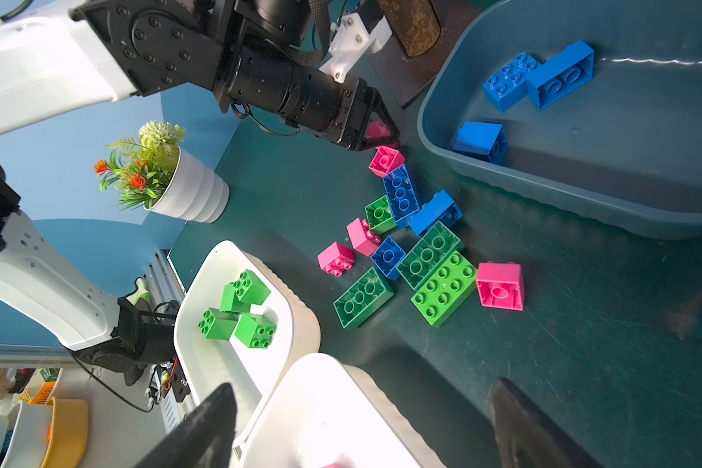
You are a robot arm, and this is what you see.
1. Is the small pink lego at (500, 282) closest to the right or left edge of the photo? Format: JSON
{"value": "right"}
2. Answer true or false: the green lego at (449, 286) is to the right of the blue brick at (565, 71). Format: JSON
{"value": "false"}
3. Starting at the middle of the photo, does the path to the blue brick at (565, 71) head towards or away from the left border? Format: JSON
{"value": "away from"}
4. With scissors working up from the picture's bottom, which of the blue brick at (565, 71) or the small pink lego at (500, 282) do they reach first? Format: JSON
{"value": "the small pink lego"}
